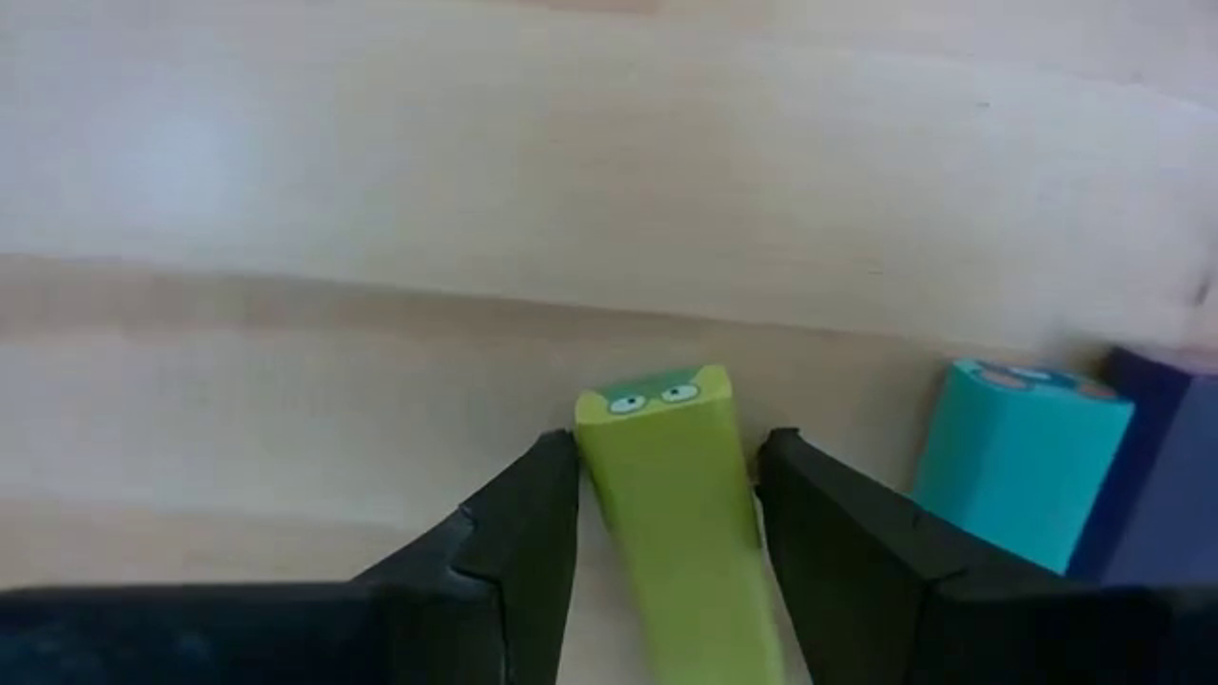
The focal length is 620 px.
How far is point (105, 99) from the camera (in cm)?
9.4
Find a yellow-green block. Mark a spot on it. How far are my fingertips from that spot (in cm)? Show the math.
Where the fingertips would meet: at (671, 456), depth: about 11.0 cm
Yellow-green block: at (657, 436), depth: about 9.5 cm
Ahead = object depth - fingertip depth = 9.5 - 11.0 = -1.5 cm
Right of the fingertips: about -0.3 cm
Down from the fingertips: about -0.5 cm
Distance = sqrt(ahead^2 + right^2 + down^2) = sqrt((-1.5)^2 + (-0.3)^2 + (-0.5)^2) = 1.6 cm
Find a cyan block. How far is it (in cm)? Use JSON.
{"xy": [1030, 425], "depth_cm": 9.2}
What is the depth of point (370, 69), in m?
0.091
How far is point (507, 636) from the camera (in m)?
0.060
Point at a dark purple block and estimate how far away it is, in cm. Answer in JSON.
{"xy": [1148, 543], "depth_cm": 9.7}
